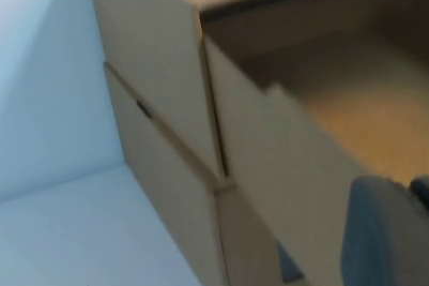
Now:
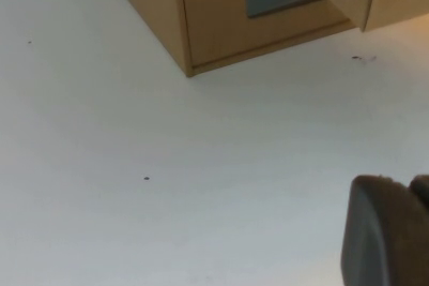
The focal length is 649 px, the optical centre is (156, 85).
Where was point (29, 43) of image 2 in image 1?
out of view
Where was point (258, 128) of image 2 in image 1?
out of view
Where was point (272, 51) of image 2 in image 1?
out of view
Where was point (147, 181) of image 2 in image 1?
out of view
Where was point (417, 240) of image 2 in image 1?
on the gripper
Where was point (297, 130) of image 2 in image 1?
out of view
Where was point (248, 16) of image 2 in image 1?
[284, 280]
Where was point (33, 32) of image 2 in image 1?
[90, 276]
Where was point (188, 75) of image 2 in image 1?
out of view
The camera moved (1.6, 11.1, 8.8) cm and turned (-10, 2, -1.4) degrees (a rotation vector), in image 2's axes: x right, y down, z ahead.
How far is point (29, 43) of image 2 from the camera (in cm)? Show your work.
Match in image 1: out of view, so can't triangulate
Depth ~ 52.2 cm
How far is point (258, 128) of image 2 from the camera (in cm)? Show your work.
Match in image 1: out of view, so can't triangulate
Depth ~ 38.9 cm
